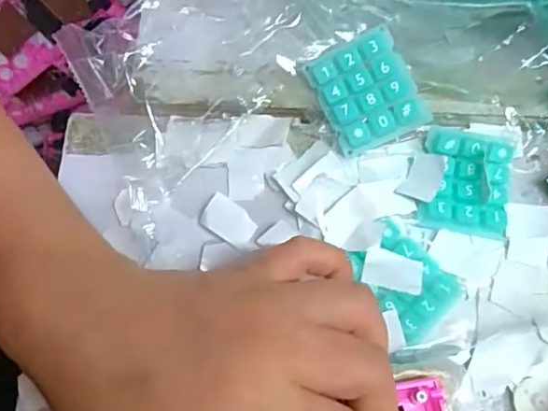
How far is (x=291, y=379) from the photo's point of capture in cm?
19.0

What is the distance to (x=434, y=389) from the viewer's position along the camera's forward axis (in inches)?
9.44

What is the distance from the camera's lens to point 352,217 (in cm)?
29.5

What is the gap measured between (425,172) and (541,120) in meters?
0.076

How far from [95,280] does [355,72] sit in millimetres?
174

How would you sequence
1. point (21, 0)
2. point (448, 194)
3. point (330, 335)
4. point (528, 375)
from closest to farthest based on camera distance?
point (330, 335) < point (528, 375) < point (448, 194) < point (21, 0)

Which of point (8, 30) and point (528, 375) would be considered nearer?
point (528, 375)

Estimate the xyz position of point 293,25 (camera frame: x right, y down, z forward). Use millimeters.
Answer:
(11, -97, 297)

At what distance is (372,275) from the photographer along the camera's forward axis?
27.6cm

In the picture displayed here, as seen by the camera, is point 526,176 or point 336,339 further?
point 526,176

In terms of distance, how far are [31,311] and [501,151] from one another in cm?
24.5

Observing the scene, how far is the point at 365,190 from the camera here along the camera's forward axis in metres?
0.301

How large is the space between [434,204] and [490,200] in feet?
0.105

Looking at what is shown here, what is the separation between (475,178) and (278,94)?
4.69 inches

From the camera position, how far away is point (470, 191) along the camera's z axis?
29.7 cm

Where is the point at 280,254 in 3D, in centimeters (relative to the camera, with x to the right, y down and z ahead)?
(0.3, 2.1, 23.4)

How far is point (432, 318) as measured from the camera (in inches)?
10.80

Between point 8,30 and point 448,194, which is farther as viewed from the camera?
point 8,30

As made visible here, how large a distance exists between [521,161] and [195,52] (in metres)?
0.198

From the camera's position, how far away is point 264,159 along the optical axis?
315 millimetres

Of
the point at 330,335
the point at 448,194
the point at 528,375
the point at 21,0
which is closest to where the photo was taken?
the point at 330,335

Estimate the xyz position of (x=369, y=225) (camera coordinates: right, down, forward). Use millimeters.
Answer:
(51, 11, 291)

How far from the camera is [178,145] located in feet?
1.032
